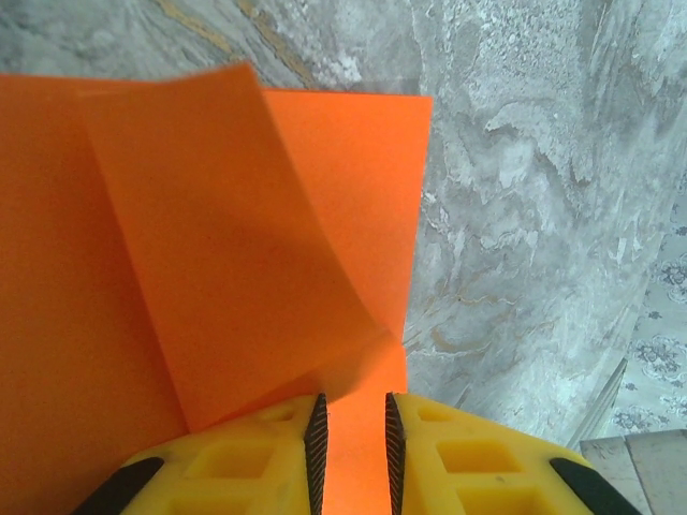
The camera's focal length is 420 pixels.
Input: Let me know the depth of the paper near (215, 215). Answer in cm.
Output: 6.9 centimeters
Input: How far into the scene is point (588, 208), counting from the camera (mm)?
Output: 218 millimeters
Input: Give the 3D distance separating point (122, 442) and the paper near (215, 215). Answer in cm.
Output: 4.1 centimeters
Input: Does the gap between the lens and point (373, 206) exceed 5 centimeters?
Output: Yes
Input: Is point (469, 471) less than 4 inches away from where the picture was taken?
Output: Yes
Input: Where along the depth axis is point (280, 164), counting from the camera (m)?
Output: 0.075 meters
